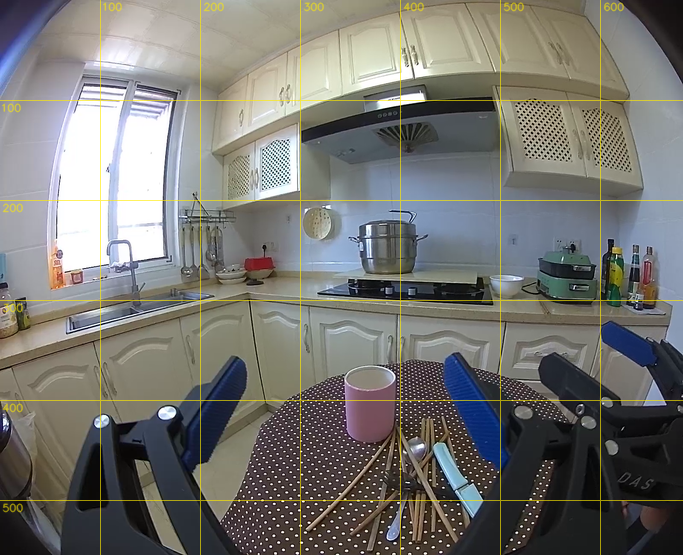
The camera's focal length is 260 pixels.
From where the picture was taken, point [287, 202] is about six feet away.
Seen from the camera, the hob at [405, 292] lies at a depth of four feet.
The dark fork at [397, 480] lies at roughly one foot from the camera.
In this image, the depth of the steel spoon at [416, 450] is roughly one foot.
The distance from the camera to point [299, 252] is six feet.
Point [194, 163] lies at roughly five feet from the camera.
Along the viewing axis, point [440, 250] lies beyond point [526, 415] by four feet.
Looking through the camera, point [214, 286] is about five feet away.
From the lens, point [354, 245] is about five feet away.
